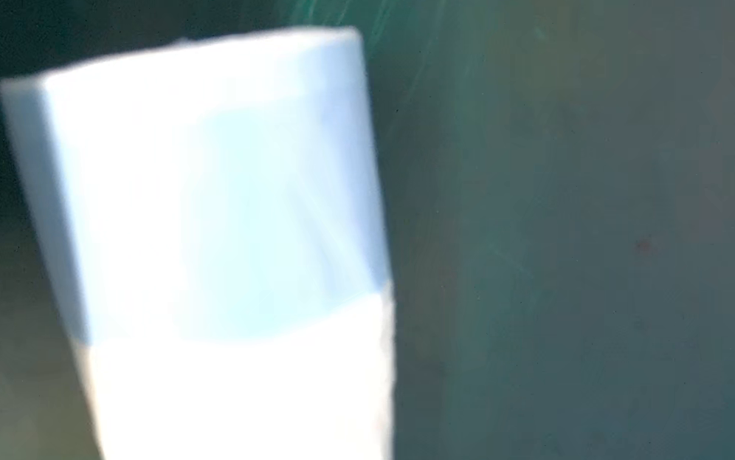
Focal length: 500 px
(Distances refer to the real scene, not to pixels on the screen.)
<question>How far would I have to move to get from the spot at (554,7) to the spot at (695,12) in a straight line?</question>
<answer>28 millimetres</answer>
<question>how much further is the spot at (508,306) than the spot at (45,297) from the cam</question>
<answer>37 millimetres</answer>
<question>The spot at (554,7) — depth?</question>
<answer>106 millimetres</answer>
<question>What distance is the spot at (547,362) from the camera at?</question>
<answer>128 millimetres</answer>
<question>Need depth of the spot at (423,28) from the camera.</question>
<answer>99 millimetres</answer>
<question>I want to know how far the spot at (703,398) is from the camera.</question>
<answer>144 millimetres</answer>
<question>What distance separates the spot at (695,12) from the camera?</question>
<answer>114 millimetres</answer>
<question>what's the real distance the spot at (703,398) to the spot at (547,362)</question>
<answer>44 millimetres</answer>
